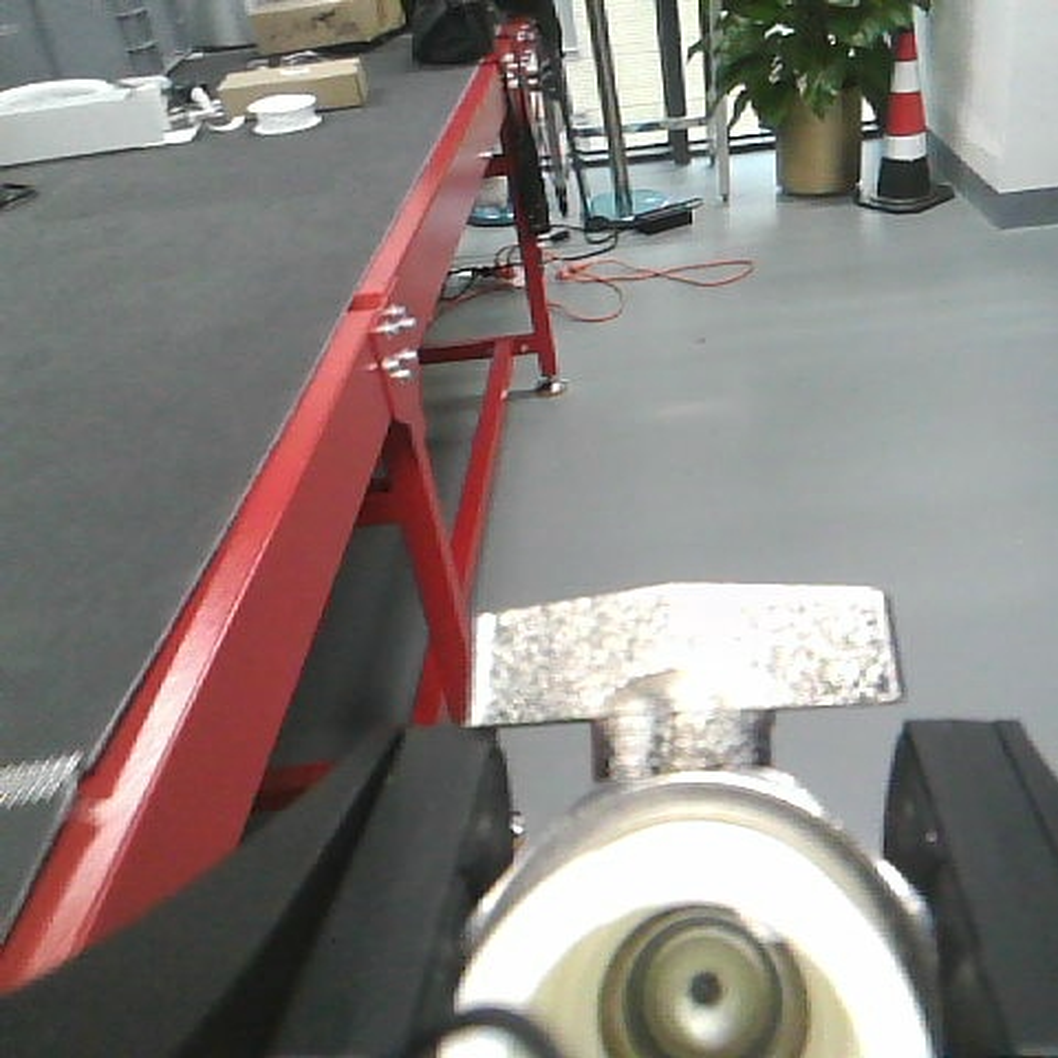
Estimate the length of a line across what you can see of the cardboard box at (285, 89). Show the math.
Real size: about 25.7 cm
Edge pixels: (221, 97), (364, 81)
Size in the image = sqrt((364 - 221)^2 + (97 - 81)^2) = 144 px
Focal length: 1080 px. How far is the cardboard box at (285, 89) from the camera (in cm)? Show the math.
Depth = focal length * real size / size in the image = 1080 * 25.7 / 144 = 192.8 cm
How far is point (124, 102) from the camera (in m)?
1.743
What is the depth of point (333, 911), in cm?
9.2
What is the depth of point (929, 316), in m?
2.766
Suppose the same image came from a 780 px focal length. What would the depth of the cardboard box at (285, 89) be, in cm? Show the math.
Depth = focal length * real size / size in the image = 780 * 25.7 / 144 = 139.2 cm
